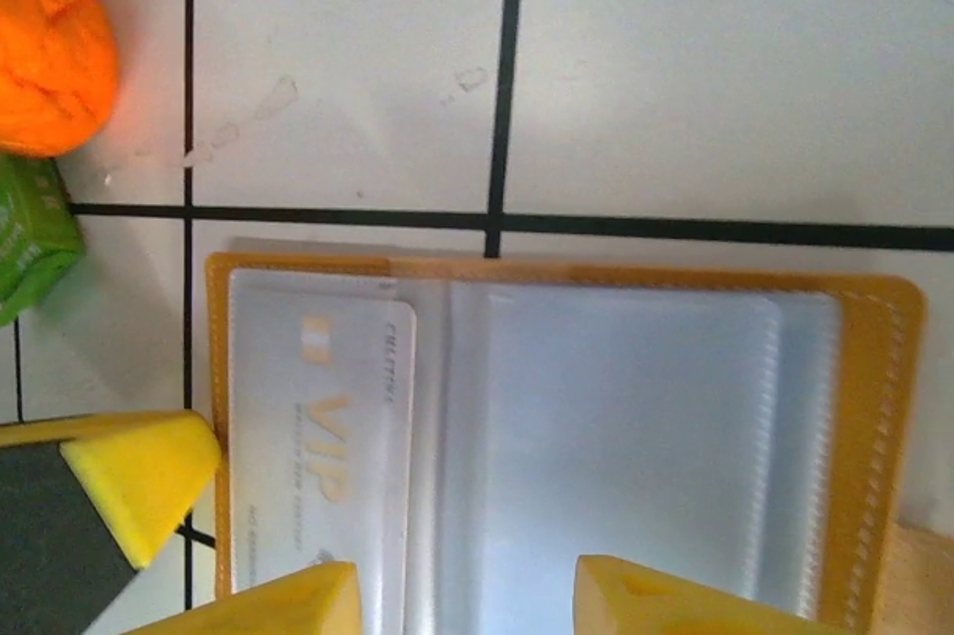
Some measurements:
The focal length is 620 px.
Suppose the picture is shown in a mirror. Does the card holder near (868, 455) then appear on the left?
yes
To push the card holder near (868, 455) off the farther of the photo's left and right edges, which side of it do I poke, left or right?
right
